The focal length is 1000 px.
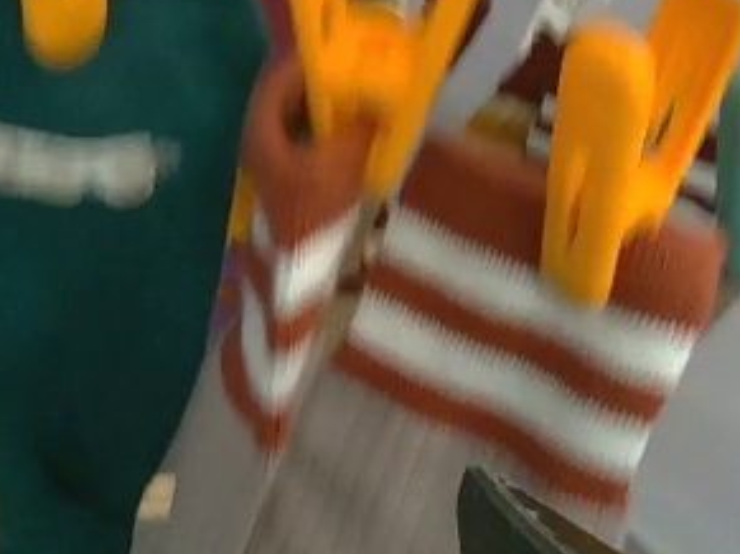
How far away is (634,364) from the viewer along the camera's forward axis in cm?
18.5

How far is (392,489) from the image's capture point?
0.217 meters

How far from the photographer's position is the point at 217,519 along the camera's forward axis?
21.5cm

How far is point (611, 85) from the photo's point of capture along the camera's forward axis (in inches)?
6.26

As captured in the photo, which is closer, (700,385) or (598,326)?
(598,326)

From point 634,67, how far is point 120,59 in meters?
0.087

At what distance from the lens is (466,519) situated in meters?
0.145

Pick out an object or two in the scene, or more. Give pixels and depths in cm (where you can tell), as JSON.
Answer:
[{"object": "dark teal sock", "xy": [44, 270]}, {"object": "tan striped sock", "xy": [425, 499], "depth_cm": 21.6}]

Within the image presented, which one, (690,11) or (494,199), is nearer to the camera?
(690,11)

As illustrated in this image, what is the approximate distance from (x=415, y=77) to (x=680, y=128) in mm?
48

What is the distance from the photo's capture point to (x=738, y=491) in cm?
74.4

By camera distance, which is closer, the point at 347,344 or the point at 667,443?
the point at 347,344

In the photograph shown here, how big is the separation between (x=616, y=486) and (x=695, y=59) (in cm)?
7.9

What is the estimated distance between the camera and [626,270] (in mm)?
180

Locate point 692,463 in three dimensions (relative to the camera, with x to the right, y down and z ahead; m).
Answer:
(0.236, 0.140, 0.760)

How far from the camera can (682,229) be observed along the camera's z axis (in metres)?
0.179

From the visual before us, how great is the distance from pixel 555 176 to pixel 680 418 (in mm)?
620

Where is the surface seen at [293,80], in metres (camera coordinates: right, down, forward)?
(-0.013, -0.031, 0.164)
